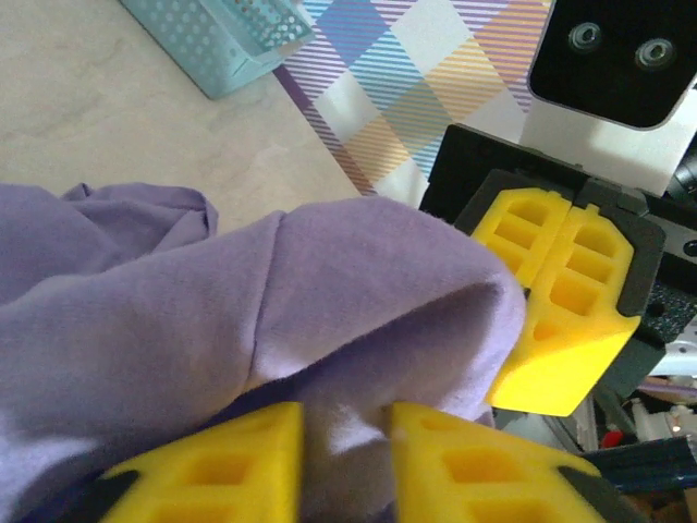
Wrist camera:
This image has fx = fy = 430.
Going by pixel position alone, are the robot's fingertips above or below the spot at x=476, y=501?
Above.
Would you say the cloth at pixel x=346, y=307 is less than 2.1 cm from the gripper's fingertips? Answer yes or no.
No.
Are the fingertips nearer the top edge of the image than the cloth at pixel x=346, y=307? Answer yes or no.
No.
